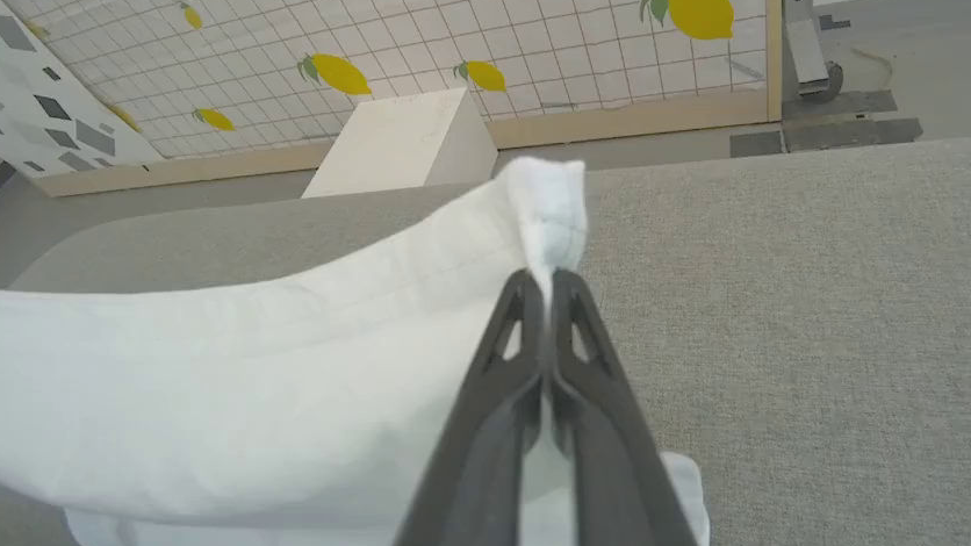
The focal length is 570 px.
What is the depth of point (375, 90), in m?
0.976
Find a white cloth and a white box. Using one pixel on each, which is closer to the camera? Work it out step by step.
White cloth: at (202, 505), depth ≈ 16.1 cm
White box: at (414, 139), depth ≈ 87.5 cm
Comparison: 16.1 < 87.5
Answer: white cloth
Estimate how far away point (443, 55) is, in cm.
88.5
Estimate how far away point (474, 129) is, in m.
0.940
